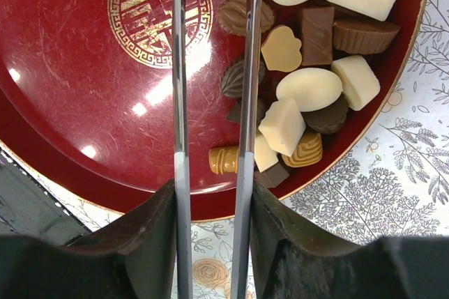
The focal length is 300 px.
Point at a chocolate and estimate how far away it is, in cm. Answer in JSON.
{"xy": [316, 17], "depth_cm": 17.4}
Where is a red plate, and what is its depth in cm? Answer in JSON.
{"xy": [51, 43], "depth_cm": 21.2}
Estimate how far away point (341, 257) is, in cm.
4.3
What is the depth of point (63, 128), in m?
0.240
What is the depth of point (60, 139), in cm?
24.5
